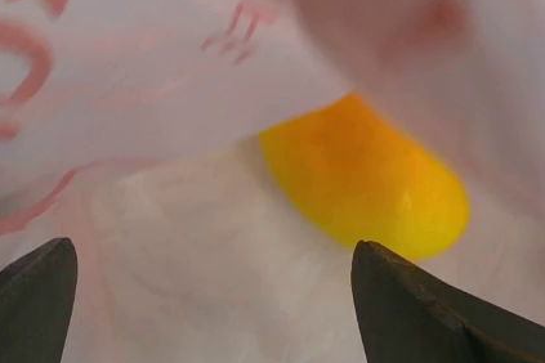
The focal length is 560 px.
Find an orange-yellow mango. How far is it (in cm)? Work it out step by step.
Location: (365, 180)
Edges: (324, 230), (400, 133)
Size in the image = √((400 - 324)² + (230 - 133)²) = 123 px
Physical size ≈ 4.1 cm
Distance = focal length · physical size / size in the image = 560 · 4.1 / 123 = 18.7 cm
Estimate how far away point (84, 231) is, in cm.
21.6
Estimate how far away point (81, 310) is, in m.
0.208
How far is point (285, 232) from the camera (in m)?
0.212
